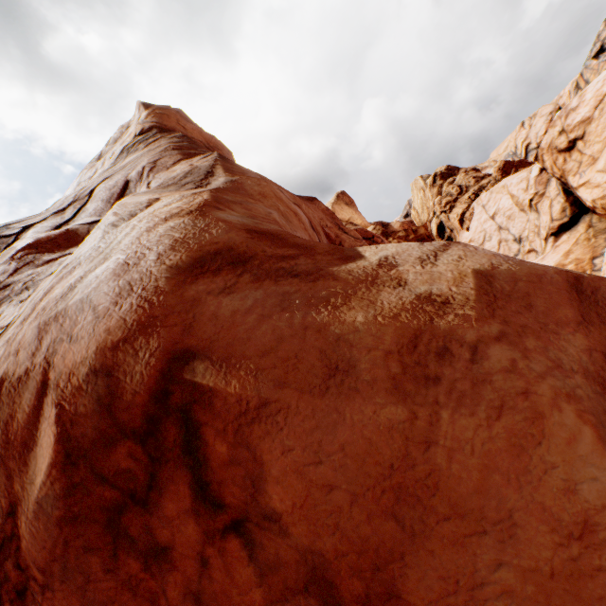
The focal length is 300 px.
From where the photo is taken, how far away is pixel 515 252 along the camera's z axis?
1388 inches

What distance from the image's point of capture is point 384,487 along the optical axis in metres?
2.40

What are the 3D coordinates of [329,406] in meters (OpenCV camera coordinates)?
(0.22, 0.86, 2.52)

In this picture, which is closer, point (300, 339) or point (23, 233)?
point (300, 339)

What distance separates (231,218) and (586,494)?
15.0ft

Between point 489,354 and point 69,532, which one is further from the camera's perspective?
point 69,532

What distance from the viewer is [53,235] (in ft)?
30.3

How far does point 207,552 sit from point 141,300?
2553 millimetres

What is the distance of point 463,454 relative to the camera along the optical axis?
2312 mm

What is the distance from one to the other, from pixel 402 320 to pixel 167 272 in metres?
2.62

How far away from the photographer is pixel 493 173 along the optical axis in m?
41.9

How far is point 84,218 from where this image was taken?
10258 millimetres

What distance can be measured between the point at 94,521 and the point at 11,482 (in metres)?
1.79

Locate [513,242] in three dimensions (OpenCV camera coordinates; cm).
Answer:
(2464, -703, 3544)

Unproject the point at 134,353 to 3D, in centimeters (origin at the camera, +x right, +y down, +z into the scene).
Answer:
(-171, 52, 308)

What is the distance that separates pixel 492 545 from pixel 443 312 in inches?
70.6

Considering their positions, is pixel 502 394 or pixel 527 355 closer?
pixel 502 394

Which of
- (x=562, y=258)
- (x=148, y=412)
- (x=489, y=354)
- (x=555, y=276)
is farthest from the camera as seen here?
(x=562, y=258)

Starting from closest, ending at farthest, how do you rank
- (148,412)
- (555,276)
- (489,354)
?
(489,354)
(148,412)
(555,276)

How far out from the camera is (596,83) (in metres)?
17.5

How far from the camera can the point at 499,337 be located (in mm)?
2660

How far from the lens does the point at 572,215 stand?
2148 cm

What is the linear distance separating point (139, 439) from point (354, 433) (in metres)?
2.10
